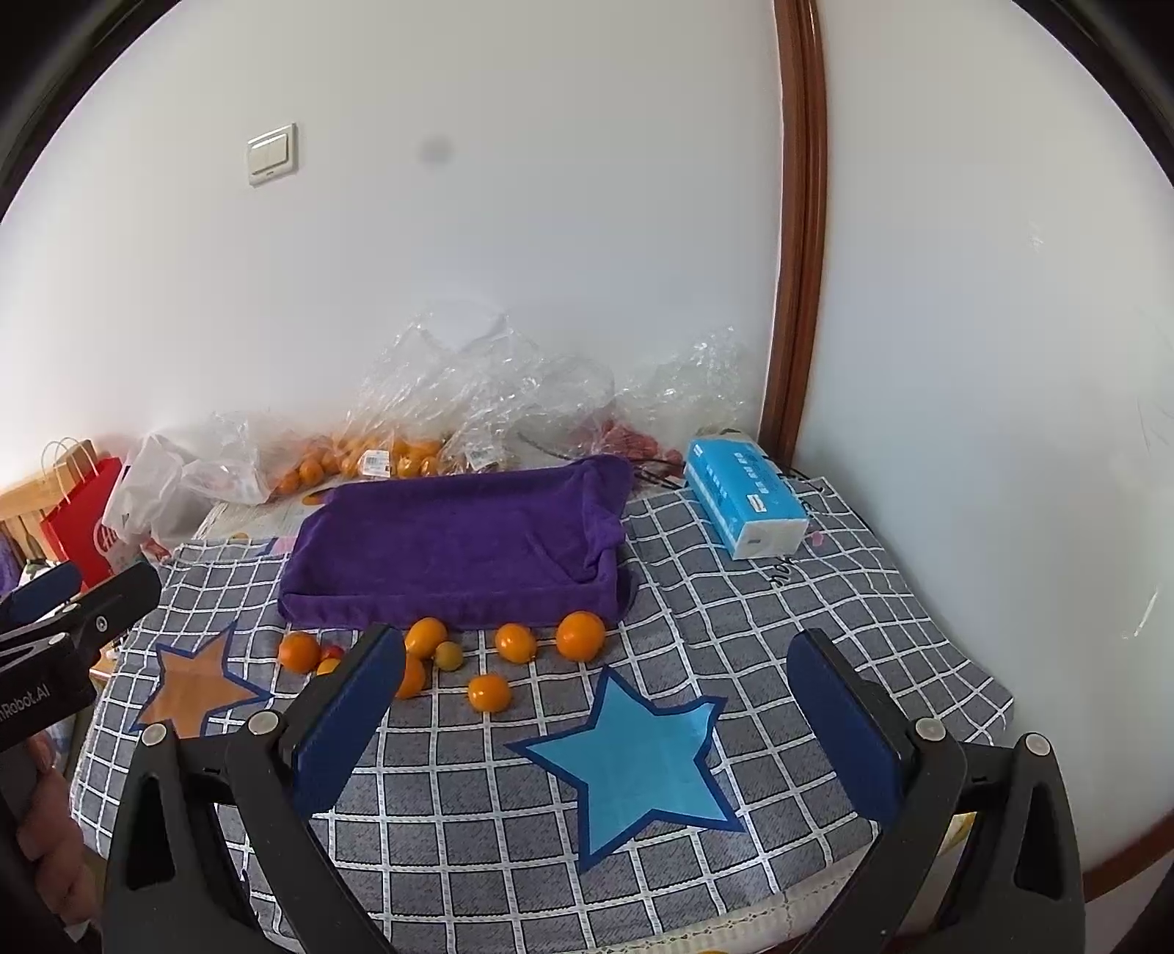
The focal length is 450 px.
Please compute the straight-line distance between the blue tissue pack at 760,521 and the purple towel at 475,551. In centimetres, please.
Around 29.6 centimetres, point to point.
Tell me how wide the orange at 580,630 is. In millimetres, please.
Around 40 millimetres, I'd say.
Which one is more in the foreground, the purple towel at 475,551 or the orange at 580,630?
the orange
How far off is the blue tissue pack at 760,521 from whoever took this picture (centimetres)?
42.6 centimetres from the camera.
